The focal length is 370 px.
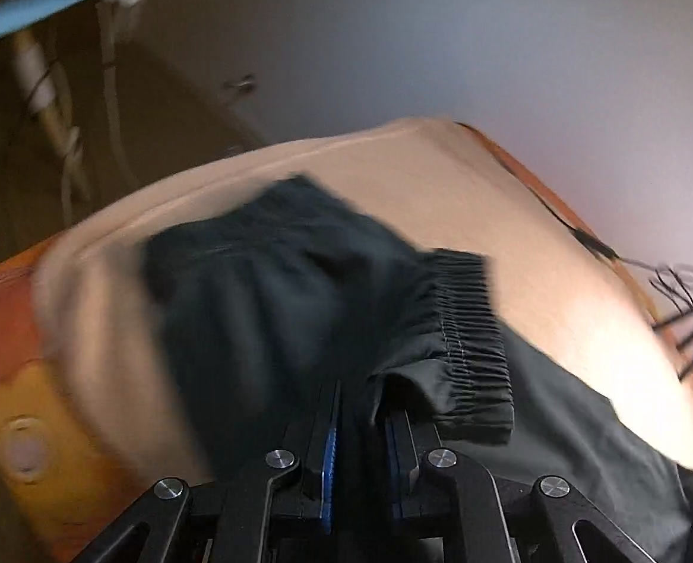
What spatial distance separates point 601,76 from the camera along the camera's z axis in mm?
353

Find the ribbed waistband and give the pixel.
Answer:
(473, 331)

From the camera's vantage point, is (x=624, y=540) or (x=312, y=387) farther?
(x=312, y=387)

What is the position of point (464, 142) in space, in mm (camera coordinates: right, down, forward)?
(139, -167, 396)

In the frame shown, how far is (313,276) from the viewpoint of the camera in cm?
15.6

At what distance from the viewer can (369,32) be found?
53.1cm

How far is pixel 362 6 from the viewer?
51.1 cm

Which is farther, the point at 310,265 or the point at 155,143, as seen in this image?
the point at 155,143

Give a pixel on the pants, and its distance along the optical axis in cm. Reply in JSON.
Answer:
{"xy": [278, 302], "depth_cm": 14.2}

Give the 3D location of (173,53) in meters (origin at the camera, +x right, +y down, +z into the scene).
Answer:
(-0.518, -0.675, 0.831)

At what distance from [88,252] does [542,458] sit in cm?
21.4

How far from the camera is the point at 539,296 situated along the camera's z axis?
0.25 metres

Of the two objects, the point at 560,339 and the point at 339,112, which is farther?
the point at 339,112

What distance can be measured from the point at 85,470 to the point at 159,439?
1.14 inches

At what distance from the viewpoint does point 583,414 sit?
156 millimetres

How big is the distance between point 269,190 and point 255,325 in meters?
0.09

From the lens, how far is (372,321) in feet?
0.48

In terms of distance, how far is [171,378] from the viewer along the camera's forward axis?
11.3 centimetres
